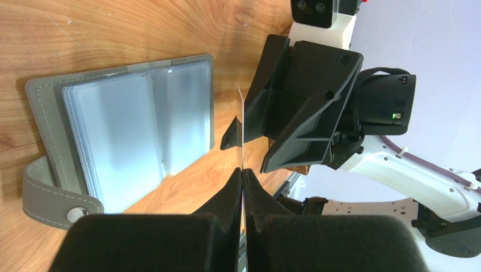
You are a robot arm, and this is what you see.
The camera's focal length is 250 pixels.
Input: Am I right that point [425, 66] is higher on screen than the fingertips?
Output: yes
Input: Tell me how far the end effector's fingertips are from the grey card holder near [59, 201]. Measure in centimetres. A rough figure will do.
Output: 10
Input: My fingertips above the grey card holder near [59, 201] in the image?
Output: yes
